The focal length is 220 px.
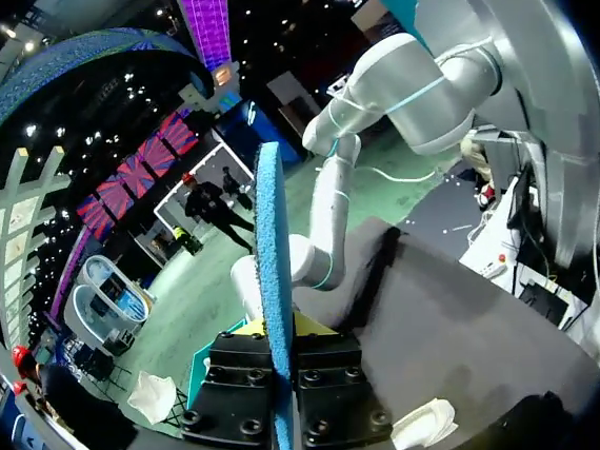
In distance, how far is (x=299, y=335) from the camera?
0.280ft

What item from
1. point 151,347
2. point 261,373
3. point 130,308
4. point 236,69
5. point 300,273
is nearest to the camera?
point 261,373

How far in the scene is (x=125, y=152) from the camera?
483.5 cm

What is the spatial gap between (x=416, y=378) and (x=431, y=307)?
18.8 centimetres

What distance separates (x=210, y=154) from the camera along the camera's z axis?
19.130ft

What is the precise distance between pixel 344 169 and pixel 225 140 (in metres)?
6.209

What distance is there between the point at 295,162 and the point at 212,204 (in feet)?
11.976

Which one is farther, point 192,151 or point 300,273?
point 192,151

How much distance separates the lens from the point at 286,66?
527.4 centimetres

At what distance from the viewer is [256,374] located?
0.215 ft

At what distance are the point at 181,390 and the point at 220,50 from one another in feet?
22.364

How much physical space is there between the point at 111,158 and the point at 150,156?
4.448 ft

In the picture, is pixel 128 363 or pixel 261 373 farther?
pixel 128 363

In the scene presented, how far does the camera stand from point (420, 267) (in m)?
0.582

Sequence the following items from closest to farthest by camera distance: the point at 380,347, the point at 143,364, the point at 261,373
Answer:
the point at 261,373 → the point at 380,347 → the point at 143,364

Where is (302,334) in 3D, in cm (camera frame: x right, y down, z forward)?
(0.1, 4.6, 8.6)

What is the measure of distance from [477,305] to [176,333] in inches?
169.56

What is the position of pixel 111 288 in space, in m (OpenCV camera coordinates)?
(-5.290, 1.729, 4.380)

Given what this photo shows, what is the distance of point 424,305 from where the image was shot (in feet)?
1.577

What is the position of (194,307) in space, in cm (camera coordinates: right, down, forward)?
(-194.2, 150.1, 357.3)

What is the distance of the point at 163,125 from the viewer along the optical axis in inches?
201.49

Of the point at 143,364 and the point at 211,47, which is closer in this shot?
the point at 143,364

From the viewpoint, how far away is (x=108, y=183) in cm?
481.3
